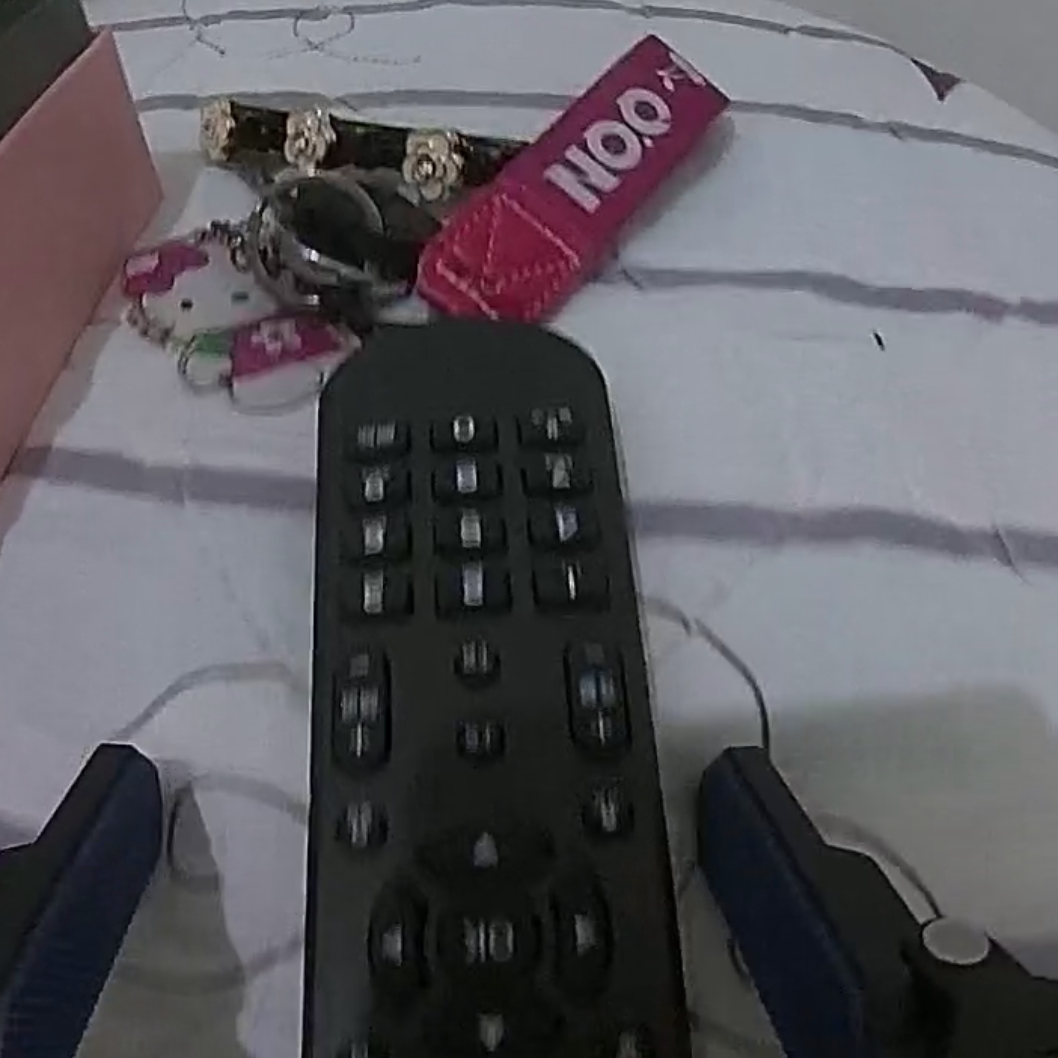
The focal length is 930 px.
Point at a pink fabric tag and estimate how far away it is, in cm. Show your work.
Pixel: (576, 180)
Edge pixels: (527, 147), (621, 245)
Span in the image = √((621 - 527)² + (245 - 147)²) = 136 px
Physical span ≈ 2.8 cm
Distance = focal length × physical span / span in the image = 930 × 2.8 / 136 = 19.1 cm
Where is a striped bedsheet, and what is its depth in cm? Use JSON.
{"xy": [1045, 473], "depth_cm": 13.6}
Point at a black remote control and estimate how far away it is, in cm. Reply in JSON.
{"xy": [486, 820], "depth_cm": 10.1}
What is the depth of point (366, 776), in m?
0.11
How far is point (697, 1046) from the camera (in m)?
0.09
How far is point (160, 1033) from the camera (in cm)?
9.5
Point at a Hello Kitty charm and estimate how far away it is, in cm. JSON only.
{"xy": [201, 297], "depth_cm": 18.6}
